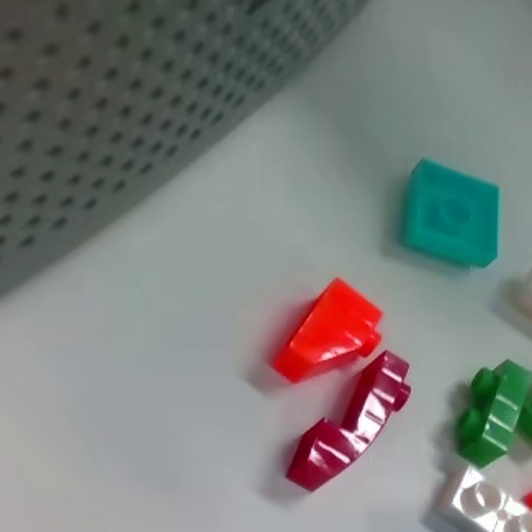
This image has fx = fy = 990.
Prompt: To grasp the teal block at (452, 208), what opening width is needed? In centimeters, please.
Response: About 3.4cm

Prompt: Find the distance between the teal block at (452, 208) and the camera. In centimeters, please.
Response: About 34.8cm

